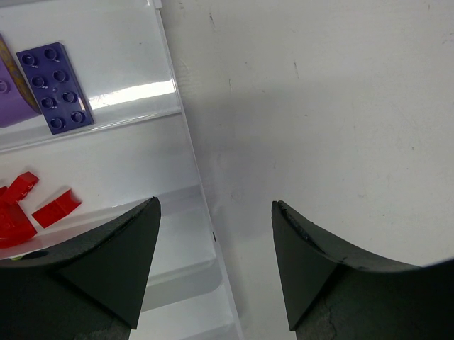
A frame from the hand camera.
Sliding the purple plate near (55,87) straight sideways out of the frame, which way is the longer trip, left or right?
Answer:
Right.
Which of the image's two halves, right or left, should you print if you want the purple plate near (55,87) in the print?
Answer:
Left.
